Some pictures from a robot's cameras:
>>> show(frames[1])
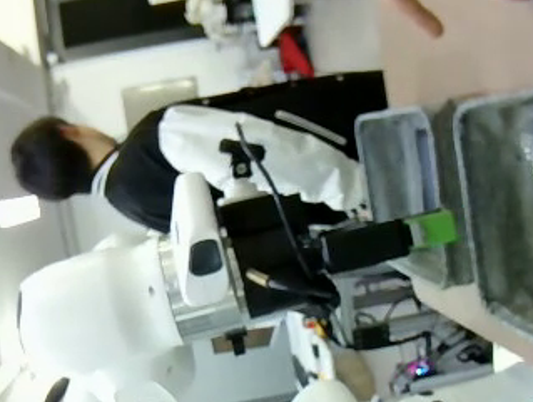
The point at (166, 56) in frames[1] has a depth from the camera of 5702 millimetres.
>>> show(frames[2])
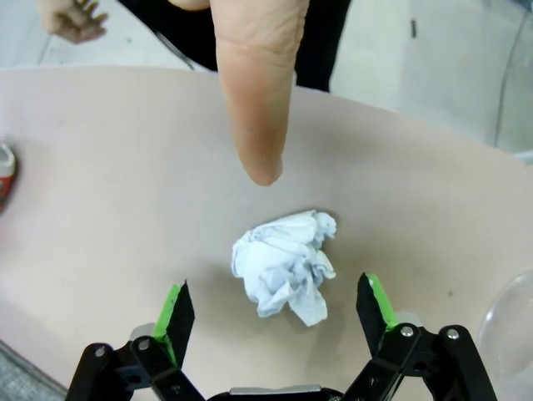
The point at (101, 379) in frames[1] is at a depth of 449 millimetres.
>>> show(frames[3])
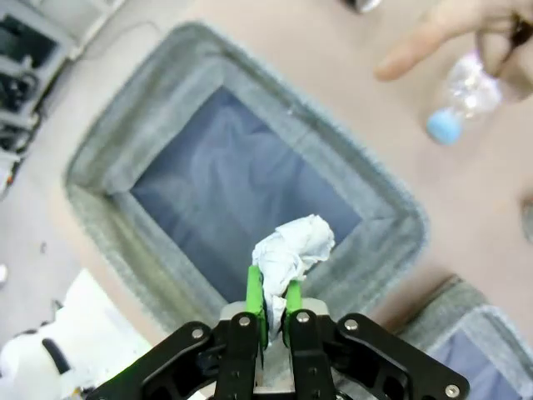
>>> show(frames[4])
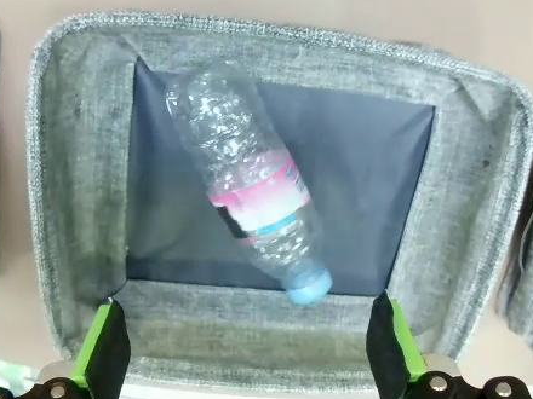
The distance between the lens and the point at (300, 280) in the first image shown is 439 millimetres.
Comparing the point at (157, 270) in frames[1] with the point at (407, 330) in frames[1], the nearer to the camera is the point at (157, 270) in frames[1].
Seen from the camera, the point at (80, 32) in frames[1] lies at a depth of 5598 millimetres.
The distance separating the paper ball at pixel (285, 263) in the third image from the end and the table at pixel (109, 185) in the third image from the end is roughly 127 millimetres.
